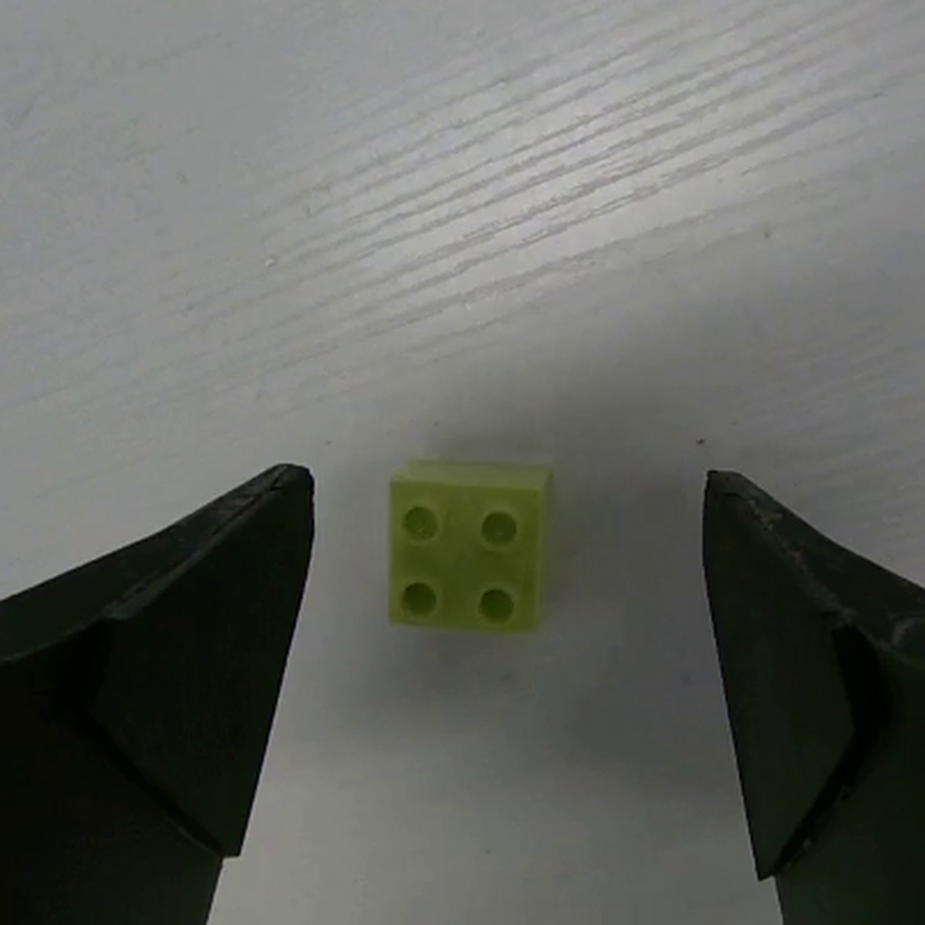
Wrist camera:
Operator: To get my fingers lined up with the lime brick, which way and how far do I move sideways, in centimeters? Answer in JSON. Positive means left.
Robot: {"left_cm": 0.8}
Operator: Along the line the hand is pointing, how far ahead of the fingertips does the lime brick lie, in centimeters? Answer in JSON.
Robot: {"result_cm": 1.2}
